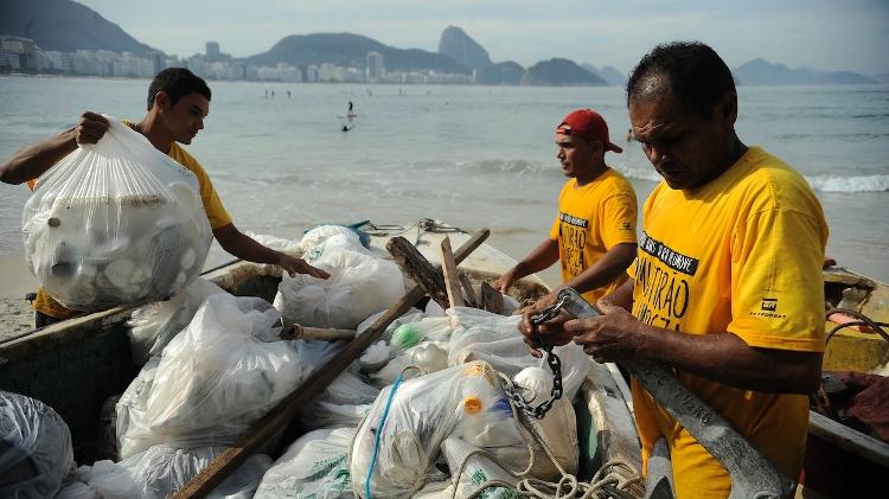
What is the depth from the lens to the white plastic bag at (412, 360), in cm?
275.4
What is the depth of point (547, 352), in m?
1.751
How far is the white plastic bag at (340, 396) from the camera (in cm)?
272.3
